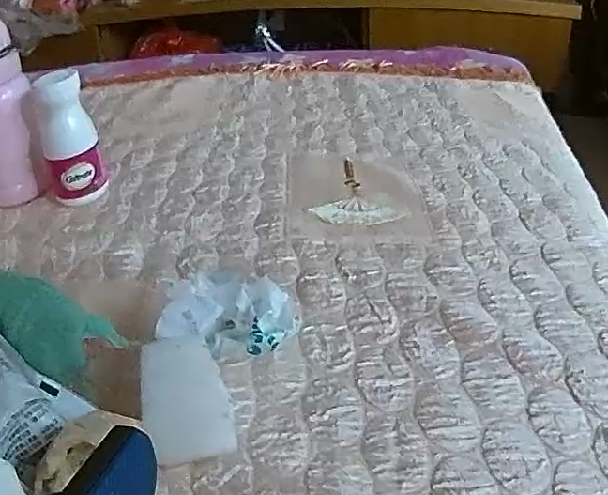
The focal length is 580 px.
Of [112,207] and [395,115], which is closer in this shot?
[112,207]

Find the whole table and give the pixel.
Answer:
(479,261)

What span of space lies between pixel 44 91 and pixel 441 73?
45.5cm

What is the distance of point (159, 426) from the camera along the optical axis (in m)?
0.249

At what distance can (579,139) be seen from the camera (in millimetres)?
1484

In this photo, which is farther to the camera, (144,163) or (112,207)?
(144,163)

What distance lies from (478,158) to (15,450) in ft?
1.369

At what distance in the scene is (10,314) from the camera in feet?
0.915

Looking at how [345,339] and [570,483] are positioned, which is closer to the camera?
[570,483]

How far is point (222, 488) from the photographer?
0.801ft

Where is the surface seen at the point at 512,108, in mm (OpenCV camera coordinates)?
(218, -150, 575)

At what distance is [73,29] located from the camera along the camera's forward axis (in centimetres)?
137.7

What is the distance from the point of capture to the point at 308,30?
1.512 m

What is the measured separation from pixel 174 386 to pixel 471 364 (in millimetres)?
153

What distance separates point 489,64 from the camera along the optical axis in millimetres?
688

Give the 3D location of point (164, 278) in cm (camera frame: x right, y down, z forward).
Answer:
(-9.3, 2.0, 37.7)

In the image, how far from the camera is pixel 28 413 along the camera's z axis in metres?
0.238

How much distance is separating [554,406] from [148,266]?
0.272m
